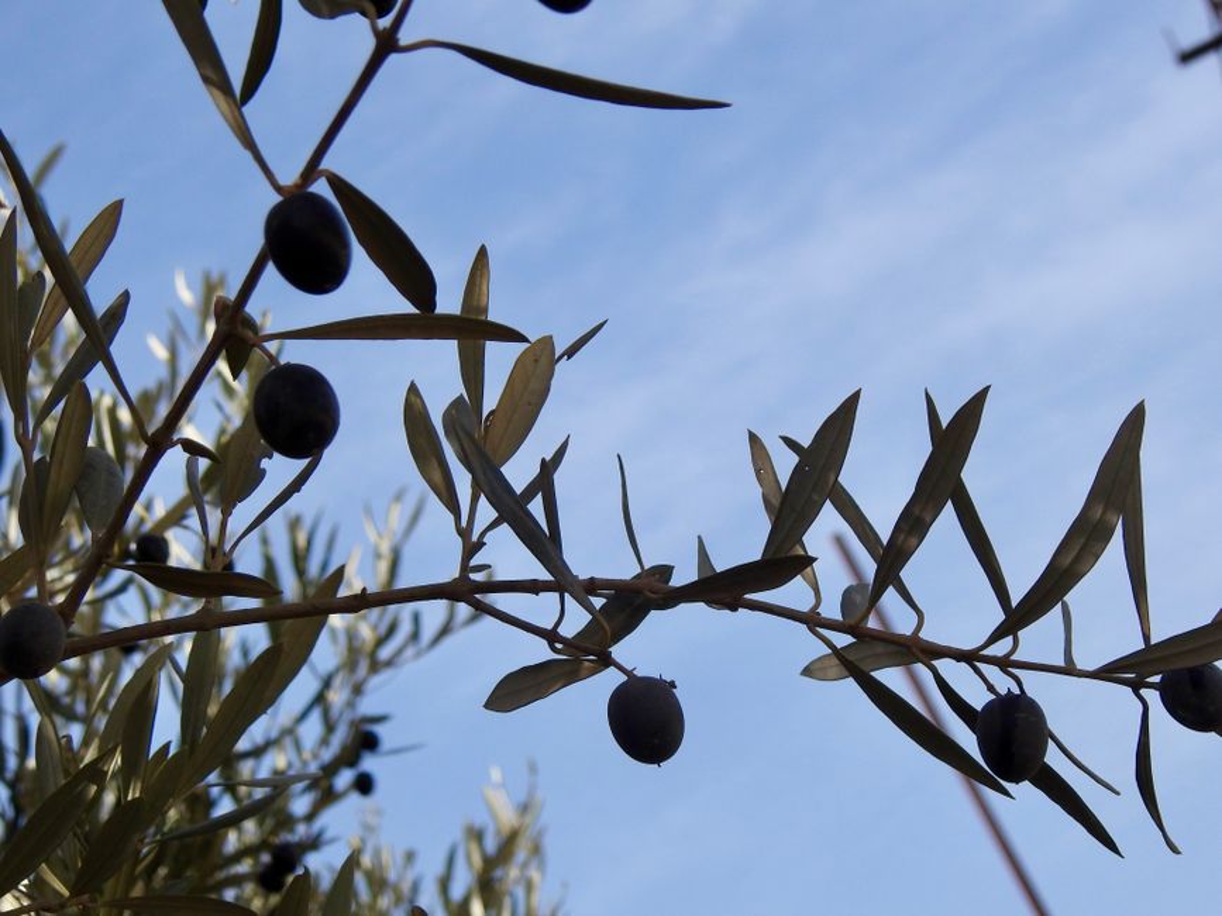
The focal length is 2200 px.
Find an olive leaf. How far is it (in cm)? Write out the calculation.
Location: (571, 81)
Endpoints: (422, 44), (726, 106)
Size in the image = sqrt((726 - 422)**2 + (106 - 44)**2) = 310 px
Physical size ~ 5.6 cm
Depth = focal length * physical size / size in the image = 2200 * 5.6 / 310 = 39.7 cm
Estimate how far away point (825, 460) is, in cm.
47.5
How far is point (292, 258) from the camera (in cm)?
38.7
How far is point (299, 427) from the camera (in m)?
0.419
